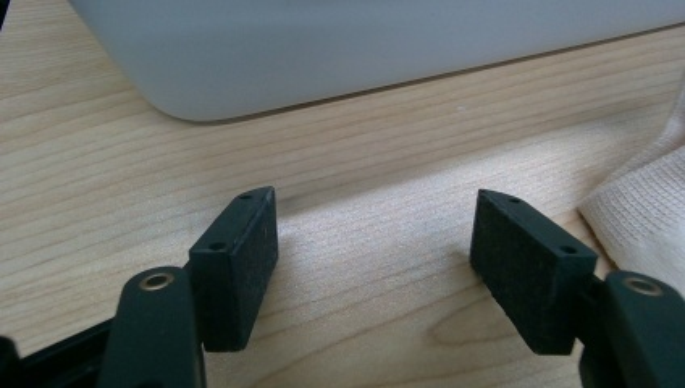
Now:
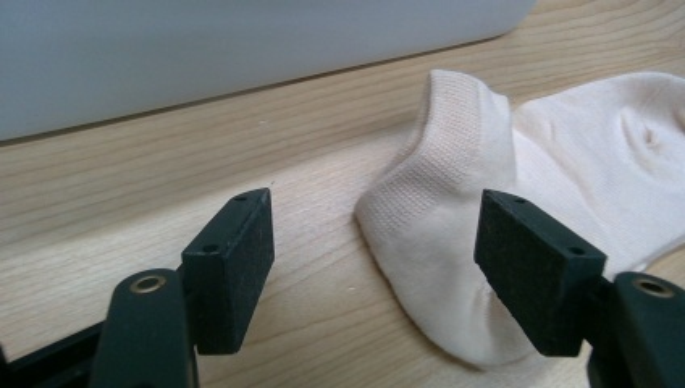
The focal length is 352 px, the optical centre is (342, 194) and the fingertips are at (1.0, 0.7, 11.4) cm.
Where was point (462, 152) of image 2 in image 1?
out of view
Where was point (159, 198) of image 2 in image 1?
[369, 179]
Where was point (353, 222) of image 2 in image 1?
[575, 220]
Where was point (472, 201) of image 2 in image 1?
out of view
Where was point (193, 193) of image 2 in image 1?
[402, 176]
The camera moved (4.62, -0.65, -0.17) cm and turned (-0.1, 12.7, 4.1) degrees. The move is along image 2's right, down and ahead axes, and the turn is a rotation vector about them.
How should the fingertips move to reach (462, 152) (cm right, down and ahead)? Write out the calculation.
Match in image 1: out of view, so can't triangulate
Depth by eye ≈ 12.4 cm
Right of the camera = (x − centre x) × depth / focal length = (462 − 342) × 12.4 / 352 = 4.2 cm
Down from the camera = (y − centre y) × depth / focal length = (152 − 194) × 12.4 / 352 = -1.5 cm
Offset = (right, down, depth) − fingertips = (4.2, -1.5, 12.4) − (1.0, 0.7, 11.4) = (3.2, -2.2, 1.0) cm
Would the fingertips close on that exact spot? no
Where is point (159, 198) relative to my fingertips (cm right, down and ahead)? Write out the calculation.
Match in image 1: (369, 179)
Lens distortion: small
Corrected for the turn = (369, 179) rotated by (0.1, -12.7, -4.1) degrees = (289, 179)
Disparity in x = 289 − 159 = 130 px
Pixels from centre = 289 − 342 = -53 px
Depth = (focal length × move right − pixels from centre × move ahead) / disparity = (352 × 4.62 − (-53) × (-0.17)) / 130 = (1626.24 − 9.01) / 130 = 1617.23 / 130 = 12.4 cm
Right of the camera = (x − centre x) × depth / focal length = (159 − 342) × 12.4 / 352 = -6.4 cm
Down from the camera = (y − centre y) × depth / focal length = (198 − 194) × 12.4 / 352 = 0.1 cm
Offset = (right, down, depth) − fingertips = (-6.4, 0.1, 12.4) − (1.0, 0.7, 11.4) = (-7.4, -0.6, 1.0) cm
Would the fingertips close on that exact spot? no
